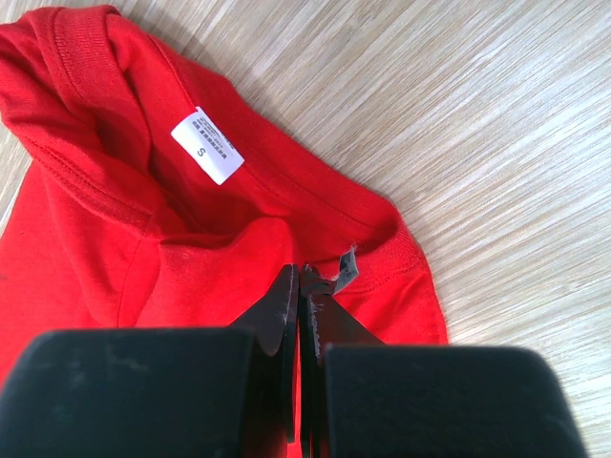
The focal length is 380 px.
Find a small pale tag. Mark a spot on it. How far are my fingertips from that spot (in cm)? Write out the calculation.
Where the fingertips would meet: at (299, 273), depth: about 14.9 cm
Small pale tag: at (196, 133), depth: about 13.3 cm
Forward = object depth - fingertip depth = 13.3 - 14.9 = -1.6 cm
Right of the fingertips: about -3.7 cm
Down from the fingertips: about -5.2 cm
Straight-line distance = sqrt(forward^2 + right^2 + down^2) = sqrt((-1.6)^2 + (-3.7)^2 + (-5.2)^2) = 6.6 cm
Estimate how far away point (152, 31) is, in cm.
16.7
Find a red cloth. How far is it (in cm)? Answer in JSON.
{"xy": [98, 137], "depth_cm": 17.6}
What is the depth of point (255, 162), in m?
0.162
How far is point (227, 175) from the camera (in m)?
0.138
